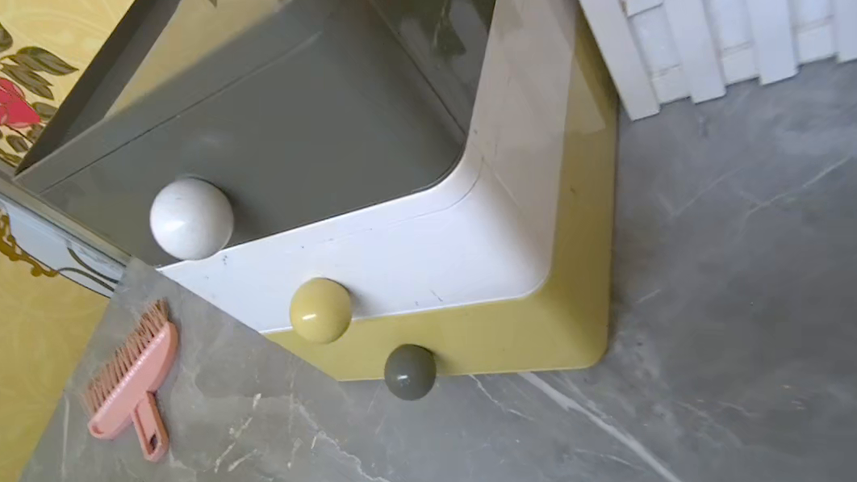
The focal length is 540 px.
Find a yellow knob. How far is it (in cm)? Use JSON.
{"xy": [320, 308], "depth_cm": 24.6}
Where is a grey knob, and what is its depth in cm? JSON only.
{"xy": [408, 372], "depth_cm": 28.9}
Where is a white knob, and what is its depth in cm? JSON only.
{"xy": [190, 219], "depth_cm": 19.8}
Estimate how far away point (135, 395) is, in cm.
52.7
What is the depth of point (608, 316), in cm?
28.5
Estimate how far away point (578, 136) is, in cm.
28.2
